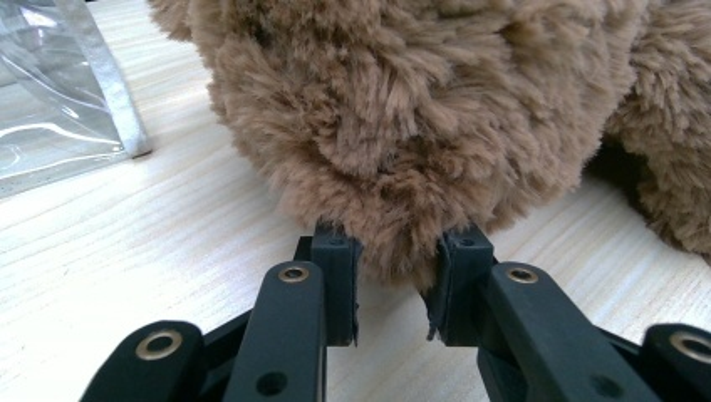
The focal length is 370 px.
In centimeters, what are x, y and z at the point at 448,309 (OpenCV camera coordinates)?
(2.0, 2.4, 8.0)

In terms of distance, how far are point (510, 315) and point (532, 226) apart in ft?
0.354

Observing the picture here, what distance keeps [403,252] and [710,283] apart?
138 mm

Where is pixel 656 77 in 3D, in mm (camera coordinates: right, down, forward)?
(96, -40, 116)

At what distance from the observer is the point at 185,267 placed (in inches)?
5.40

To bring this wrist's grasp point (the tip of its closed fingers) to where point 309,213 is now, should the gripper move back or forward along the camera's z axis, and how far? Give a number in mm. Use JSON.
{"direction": "back", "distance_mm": 29}

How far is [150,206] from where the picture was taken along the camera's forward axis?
156 millimetres

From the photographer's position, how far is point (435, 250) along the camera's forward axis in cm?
8.5

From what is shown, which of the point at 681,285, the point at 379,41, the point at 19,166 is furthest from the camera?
the point at 19,166

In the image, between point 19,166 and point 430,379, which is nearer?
point 430,379

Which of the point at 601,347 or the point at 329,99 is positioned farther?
the point at 329,99

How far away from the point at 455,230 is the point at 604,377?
0.138ft

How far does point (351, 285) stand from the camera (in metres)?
0.078

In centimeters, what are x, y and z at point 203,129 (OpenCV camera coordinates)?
(-8.0, -3.8, 19.2)

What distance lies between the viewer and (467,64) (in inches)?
3.05

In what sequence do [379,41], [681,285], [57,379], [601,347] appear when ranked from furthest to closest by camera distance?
[681,285] → [57,379] → [379,41] → [601,347]

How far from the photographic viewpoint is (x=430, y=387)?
0.113 metres

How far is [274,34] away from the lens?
7.8 centimetres

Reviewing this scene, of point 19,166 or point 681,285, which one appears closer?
point 681,285

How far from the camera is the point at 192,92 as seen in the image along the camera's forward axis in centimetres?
21.5

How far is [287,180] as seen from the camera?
8.5 cm

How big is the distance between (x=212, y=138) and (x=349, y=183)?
12.9 cm

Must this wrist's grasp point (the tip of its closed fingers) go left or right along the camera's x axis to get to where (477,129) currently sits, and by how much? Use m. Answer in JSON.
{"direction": "right", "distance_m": 0.018}

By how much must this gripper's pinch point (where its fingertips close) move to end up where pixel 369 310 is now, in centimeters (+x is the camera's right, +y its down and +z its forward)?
(-0.4, 3.1, 1.6)

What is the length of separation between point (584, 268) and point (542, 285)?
9.5 centimetres

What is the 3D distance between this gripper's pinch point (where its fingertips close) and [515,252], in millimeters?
67
